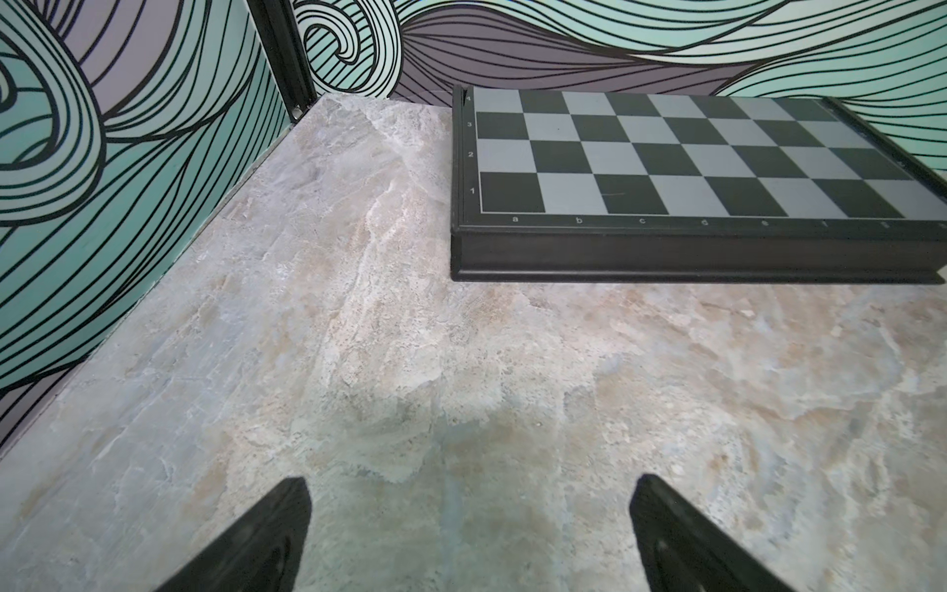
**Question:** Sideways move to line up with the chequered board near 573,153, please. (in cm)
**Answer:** I'd say 8 centimeters to the right.

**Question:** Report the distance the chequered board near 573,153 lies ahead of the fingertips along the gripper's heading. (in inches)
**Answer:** Roughly 8 inches.

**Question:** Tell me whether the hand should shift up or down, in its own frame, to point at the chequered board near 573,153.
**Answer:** Move up.

